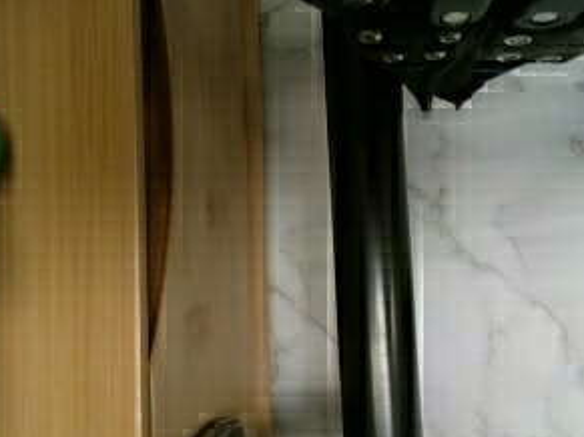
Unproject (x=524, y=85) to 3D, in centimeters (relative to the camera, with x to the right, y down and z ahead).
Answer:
(9.5, -5.4, 24.9)

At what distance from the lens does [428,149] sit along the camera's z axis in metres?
0.255

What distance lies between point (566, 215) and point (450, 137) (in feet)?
0.182

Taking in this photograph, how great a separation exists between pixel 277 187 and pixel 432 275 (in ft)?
0.245

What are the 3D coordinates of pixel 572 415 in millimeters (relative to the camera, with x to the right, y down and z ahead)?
(110, 78, 241)

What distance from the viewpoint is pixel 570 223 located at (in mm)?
244

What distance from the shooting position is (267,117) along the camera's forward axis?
10.50 inches

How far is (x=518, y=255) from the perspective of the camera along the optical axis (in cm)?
24.7

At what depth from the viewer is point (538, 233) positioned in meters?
0.246

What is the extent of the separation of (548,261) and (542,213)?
0.064 ft

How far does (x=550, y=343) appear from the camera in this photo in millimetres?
243

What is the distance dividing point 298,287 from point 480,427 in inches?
3.64

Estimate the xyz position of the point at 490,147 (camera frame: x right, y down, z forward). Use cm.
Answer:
(8.1, -2.9, 25.1)

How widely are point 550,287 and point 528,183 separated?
0.043 m

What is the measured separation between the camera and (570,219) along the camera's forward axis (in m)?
0.244

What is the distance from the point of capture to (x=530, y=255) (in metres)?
0.246

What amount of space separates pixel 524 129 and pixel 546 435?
122 millimetres

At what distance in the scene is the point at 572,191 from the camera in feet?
0.800
